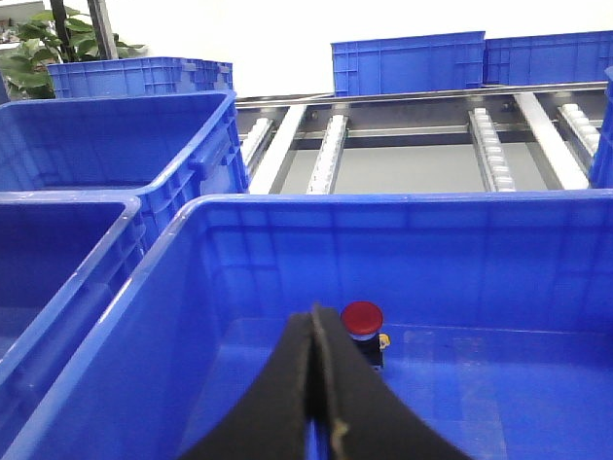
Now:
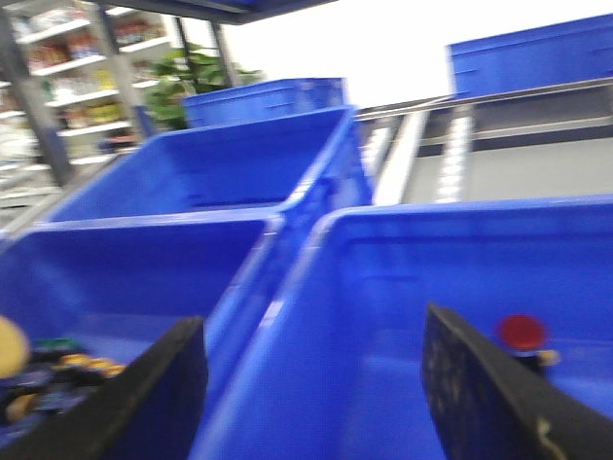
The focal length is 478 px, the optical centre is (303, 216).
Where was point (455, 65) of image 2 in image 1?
[337, 64]
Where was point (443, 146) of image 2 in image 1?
[319, 141]
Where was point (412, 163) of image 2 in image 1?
[288, 155]
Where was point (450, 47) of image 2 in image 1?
[333, 45]
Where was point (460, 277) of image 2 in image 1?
[317, 267]
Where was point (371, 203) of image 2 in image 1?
[244, 192]
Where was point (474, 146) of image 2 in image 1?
[347, 143]
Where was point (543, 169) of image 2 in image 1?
[406, 169]
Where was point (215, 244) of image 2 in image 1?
[61, 227]
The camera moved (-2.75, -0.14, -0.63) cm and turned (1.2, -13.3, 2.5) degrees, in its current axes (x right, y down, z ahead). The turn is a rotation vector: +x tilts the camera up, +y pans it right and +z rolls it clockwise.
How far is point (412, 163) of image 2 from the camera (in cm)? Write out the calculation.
In image 1: (288, 155)
Lens distortion: small
Without the rotation = (288, 155) rotated by (-1.2, 13.3, -2.5) degrees = (398, 162)
Shift in x = 398 - 412 = -14 px
Pixels from centre = 398 - 303 = 95 px
Depth = (focal length * move right - pixels from centre * move ahead) / shift = (478 * (-2.75) - 95 * (-0.63)) / (-14) = (-1314.5 - (-59.85)) / (-14) = -1254.65 / (-14) = 89.6 cm
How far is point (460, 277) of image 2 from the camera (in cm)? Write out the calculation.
In image 1: (317, 267)
Lens distortion: small
Without the rotation = (317, 267) rotated by (-1.2, 13.3, -2.5) degrees = (434, 276)
Shift in x = 434 - 460 = -26 px
Pixels from centre = 434 - 303 = 131 px
Depth = (focal length * move right - pixels from centre * move ahead) / shift = (478 * (-2.75) - 131 * (-0.63)) / (-26) = (-1314.5 - (-82.53)) / (-26) = -1231.97 / (-26) = 47.4 cm
